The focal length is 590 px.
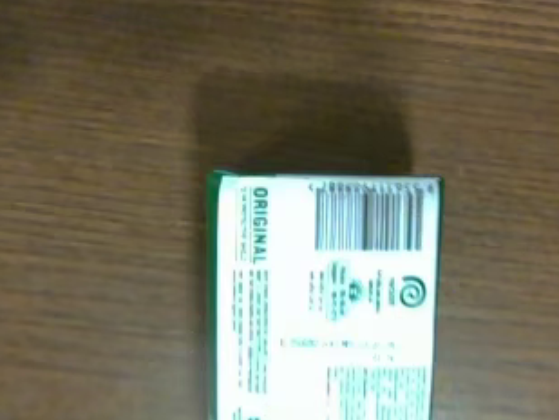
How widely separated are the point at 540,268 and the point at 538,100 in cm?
4.9

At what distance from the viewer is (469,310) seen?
0.559ft

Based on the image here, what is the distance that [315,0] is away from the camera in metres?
0.162

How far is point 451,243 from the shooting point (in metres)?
0.169

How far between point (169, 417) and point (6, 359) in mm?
49

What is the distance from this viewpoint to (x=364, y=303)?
0.140 meters

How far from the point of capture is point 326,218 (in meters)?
0.138

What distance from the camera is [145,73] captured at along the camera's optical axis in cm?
16.2

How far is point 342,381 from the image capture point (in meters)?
0.142

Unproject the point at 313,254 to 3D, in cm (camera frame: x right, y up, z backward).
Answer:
(0.8, -1.1, -13.9)

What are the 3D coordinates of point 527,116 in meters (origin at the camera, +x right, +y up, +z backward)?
(0.071, 0.027, -0.167)

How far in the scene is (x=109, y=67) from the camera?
6.35 inches

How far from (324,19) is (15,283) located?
0.114 metres

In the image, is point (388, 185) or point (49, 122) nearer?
point (388, 185)

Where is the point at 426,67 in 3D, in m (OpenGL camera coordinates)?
(0.041, 0.040, -0.165)

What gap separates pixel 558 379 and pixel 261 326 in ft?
0.316

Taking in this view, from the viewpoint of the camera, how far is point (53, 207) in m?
0.164

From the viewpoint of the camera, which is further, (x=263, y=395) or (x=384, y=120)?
(x=384, y=120)

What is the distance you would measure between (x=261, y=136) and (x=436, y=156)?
1.96 inches

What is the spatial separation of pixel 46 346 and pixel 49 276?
2.1cm
